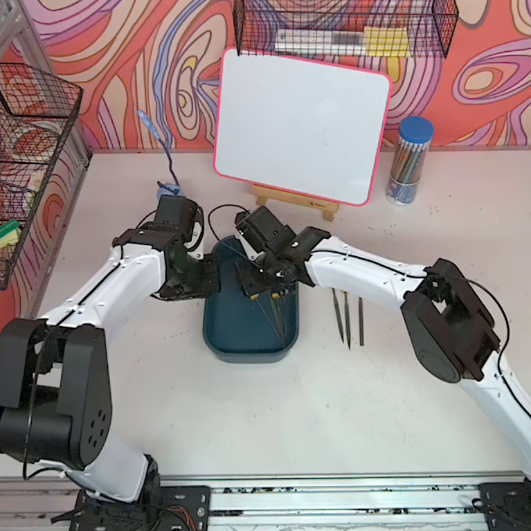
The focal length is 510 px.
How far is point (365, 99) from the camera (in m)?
0.981
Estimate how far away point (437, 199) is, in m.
1.132
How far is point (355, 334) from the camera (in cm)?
93.0
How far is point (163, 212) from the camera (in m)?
0.741
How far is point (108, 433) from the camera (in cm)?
50.1
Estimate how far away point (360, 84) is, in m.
0.957
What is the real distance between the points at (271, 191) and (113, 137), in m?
0.439
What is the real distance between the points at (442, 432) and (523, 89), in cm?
75.2
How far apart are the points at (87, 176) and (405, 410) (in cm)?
85.8
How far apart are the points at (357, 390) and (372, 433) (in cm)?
7.5
